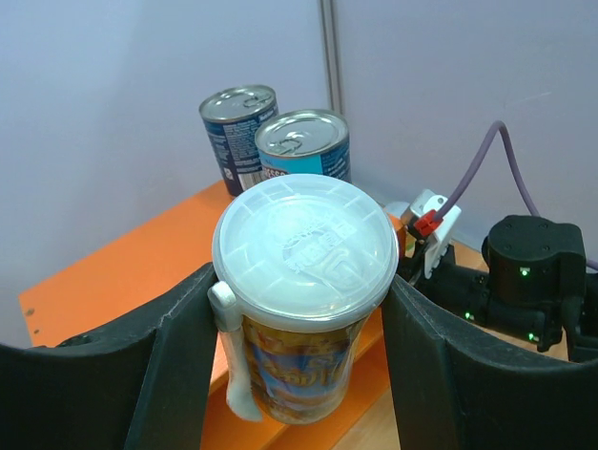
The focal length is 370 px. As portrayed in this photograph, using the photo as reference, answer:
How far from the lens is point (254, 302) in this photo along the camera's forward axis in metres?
0.12

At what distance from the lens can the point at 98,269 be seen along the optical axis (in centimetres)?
40.7

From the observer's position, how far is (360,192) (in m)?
0.14

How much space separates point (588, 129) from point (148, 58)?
0.72m

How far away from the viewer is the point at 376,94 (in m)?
0.84

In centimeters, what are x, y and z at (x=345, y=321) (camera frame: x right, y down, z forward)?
(1.5, 3.0, 11.6)

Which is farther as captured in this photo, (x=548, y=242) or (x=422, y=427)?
(x=548, y=242)

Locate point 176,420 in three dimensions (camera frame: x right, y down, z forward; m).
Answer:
(-0.031, 0.050, 0.094)

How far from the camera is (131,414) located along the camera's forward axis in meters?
0.07

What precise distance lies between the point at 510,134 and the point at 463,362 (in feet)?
2.34

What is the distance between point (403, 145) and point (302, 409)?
0.78 metres

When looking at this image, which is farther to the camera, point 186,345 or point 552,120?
point 552,120

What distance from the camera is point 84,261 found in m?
0.42

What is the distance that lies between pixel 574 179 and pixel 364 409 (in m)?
0.52

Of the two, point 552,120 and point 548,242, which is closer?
point 548,242

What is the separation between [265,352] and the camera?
13.6 cm

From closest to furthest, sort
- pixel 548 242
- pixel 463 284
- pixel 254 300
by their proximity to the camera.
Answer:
pixel 254 300 → pixel 548 242 → pixel 463 284

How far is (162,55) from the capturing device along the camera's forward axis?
2.109ft

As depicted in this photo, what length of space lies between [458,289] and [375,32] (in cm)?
59.7

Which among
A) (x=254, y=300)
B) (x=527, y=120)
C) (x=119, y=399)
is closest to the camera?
(x=119, y=399)

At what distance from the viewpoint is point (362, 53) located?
80.8 cm

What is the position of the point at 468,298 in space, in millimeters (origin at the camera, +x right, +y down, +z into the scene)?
(171, 74, 369)

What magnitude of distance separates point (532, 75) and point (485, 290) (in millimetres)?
422
